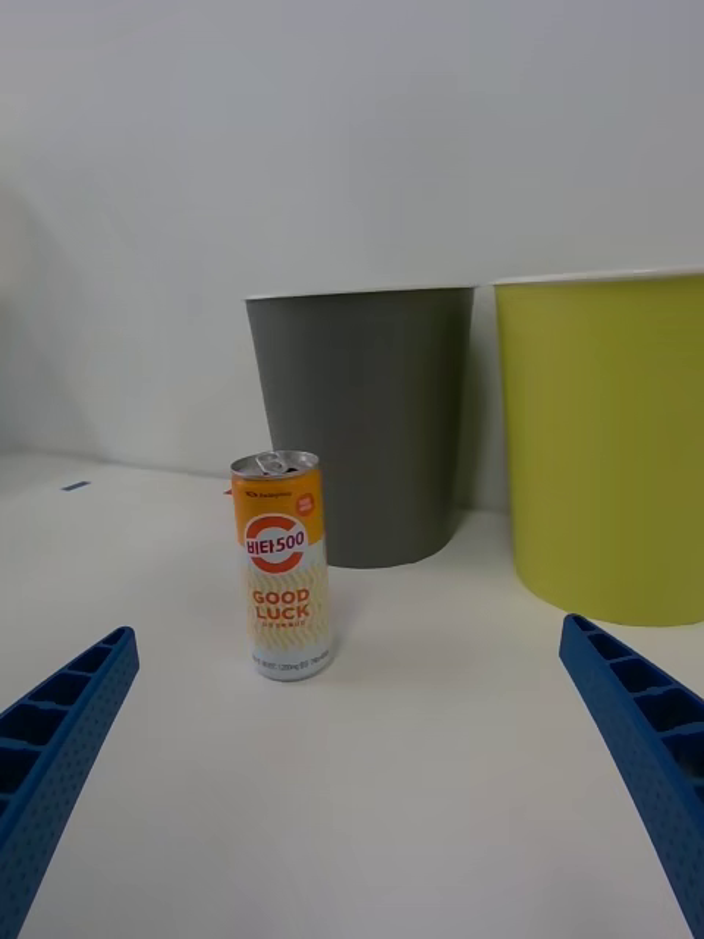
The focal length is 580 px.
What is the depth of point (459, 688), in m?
0.341
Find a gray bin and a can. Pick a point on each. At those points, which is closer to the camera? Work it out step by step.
Gray bin: pixel (365, 426), depth ≈ 45.2 cm
Can: pixel (283, 567), depth ≈ 32.8 cm
Comparison: 32.8 < 45.2
Closer to the camera: can
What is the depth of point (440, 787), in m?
0.273
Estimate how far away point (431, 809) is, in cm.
26.1
